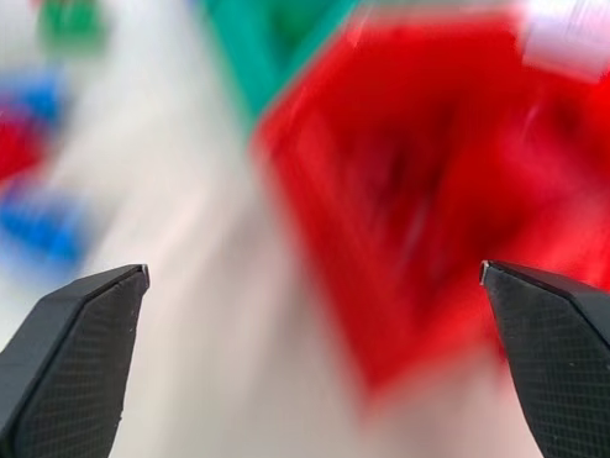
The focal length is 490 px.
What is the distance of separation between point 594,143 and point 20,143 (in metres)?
0.258

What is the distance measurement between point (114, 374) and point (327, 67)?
5.07 inches

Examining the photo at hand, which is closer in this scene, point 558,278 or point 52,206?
point 558,278

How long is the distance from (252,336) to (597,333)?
0.417 ft

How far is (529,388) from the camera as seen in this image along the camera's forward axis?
0.280 feet

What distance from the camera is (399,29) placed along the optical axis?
0.170 meters

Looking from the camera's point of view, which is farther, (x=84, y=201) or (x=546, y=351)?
(x=84, y=201)

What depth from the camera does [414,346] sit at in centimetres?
13.6

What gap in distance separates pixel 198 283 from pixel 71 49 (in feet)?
0.598

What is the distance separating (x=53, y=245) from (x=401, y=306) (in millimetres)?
136

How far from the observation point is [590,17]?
0.200 m

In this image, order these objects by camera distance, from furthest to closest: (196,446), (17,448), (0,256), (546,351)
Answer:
1. (0,256)
2. (196,446)
3. (546,351)
4. (17,448)

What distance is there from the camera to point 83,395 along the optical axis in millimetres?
69

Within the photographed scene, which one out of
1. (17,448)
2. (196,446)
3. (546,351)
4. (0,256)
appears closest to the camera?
(17,448)

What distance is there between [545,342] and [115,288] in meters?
0.073

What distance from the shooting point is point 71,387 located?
2.56 inches

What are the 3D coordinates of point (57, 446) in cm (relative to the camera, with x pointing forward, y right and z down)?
(6.1, -3.2, 2.8)

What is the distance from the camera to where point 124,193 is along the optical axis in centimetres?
21.6

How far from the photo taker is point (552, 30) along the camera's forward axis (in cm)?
19.5

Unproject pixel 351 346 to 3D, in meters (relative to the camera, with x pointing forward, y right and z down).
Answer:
(0.168, 0.016, 0.040)

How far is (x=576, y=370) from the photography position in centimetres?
7.2

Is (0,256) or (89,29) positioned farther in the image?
(89,29)

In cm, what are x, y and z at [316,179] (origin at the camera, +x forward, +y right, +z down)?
(18.3, 0.4, -1.9)
